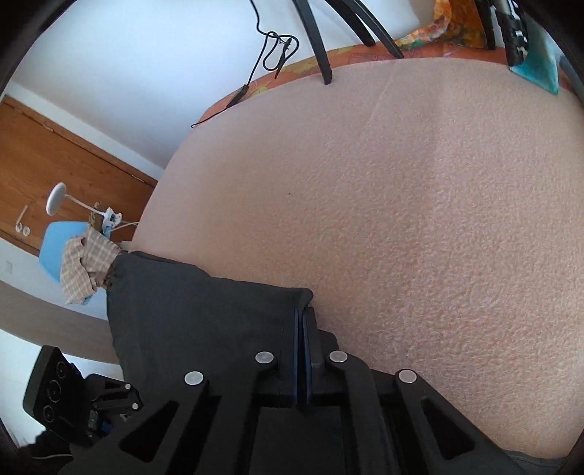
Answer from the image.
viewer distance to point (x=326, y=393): 0.06 metres.
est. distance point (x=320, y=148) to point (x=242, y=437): 0.19 metres.
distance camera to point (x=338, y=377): 0.07 metres.
